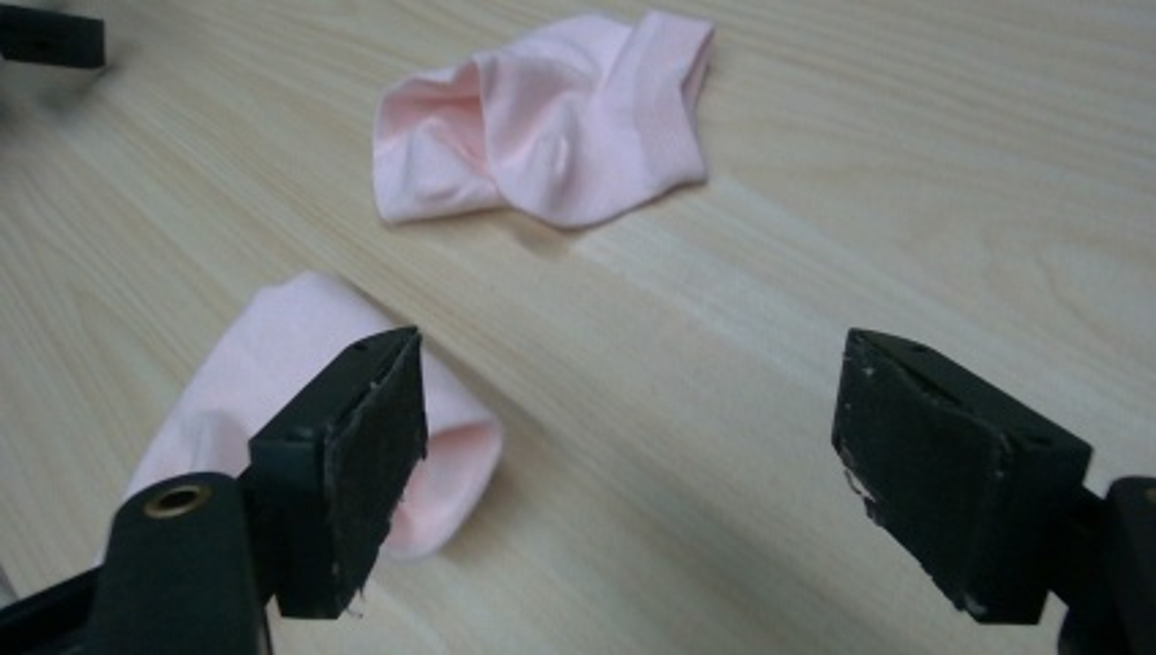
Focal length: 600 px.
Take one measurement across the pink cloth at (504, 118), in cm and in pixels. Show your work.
True span ≈ 11.7 cm
Opposite edges: (377, 118), (693, 118)
Span in the image = 693 - 377 = 316 px
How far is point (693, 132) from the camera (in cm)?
19.4
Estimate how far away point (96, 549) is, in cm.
18.2
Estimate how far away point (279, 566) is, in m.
0.066
